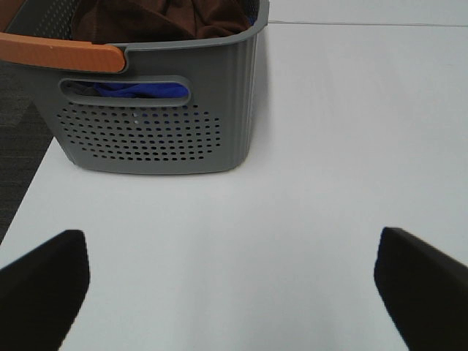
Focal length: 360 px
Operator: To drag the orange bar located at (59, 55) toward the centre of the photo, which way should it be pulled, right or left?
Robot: right
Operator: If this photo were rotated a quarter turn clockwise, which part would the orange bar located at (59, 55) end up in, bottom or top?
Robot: top
